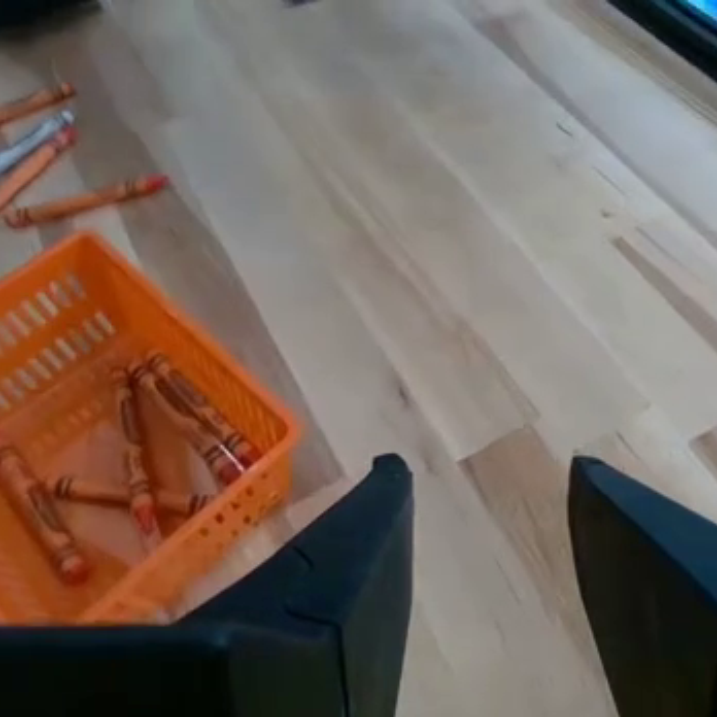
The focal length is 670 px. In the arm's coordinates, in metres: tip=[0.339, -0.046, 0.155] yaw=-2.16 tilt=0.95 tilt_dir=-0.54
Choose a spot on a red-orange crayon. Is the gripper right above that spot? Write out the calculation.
Red-orange crayon: at (42, 157)
Going straight down, the gripper lands at: (494, 670)
Gap right in the image: about -0.266 m
Gap up in the image: about 0.288 m
Image right, in the arm's axes = (cos(yaw), sin(yaw)) = (cos(-2.16), sin(-2.16)) = (-0.556, -0.831)
Image up, in the arm's axes = (-sin(yaw), cos(yaw)) = (0.831, -0.556)
Move = gap right * image right + gap up * image up = -0.266 * (-0.556, -0.831) + 0.288 * (0.831, -0.556) = (0.387, 0.061) m
Target = tip + move = (0.339, -0.046) + (0.387, 0.061) = (0.726, 0.015) m
Length of the move = sqrt(0.387^2 + 0.061^2) = 0.392 m
Lined up (within 0.02 m)? 0.392 >= 0.02, so no
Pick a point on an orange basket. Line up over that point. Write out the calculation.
Orange basket: at (5, 367)
Going straight down, the gripper lands at: (494, 670)
Gap right in the image: about -0.213 m
Gap up in the image: about 0.119 m
Image right, in the arm's axes = (cos(yaw), sin(yaw)) = (cos(-2.16), sin(-2.16)) = (-0.556, -0.831)
Image up, in the arm's axes = (-sin(yaw), cos(yaw)) = (0.831, -0.556)
Move = gap right * image right + gap up * image up = -0.213 * (-0.556, -0.831) + 0.119 * (0.831, -0.556) = (0.217, 0.111) m
Target = tip + move = (0.339, -0.046) + (0.217, 0.111) = (0.556, 0.065) m
Length of the move = sqrt(0.217^2 + 0.111^2) = 0.244 m
Already lined up (within 0.02 m)? 0.244 >= 0.02, so no
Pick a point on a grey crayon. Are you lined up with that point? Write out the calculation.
Grey crayon: at (1, 163)
Going straight down, the gripper lands at: (494, 670)
Gap right in the image: about -0.286 m
Gap up in the image: about 0.279 m
Image right, in the arm's axes = (cos(yaw), sin(yaw)) = (cos(-2.16), sin(-2.16)) = (-0.556, -0.831)
Image up, in the arm's axes = (-sin(yaw), cos(yaw)) = (0.831, -0.556)
Move = gap right * image right + gap up * image up = -0.286 * (-0.556, -0.831) + 0.279 * (0.831, -0.556) = (0.391, 0.083) m
Target = tip + move = (0.339, -0.046) + (0.391, 0.083) = (0.730, 0.037) m
Length of the move = sqrt(0.391^2 + 0.083^2) = 0.400 m
Lined up (within 0.02 m)? 0.400 >= 0.02, so no
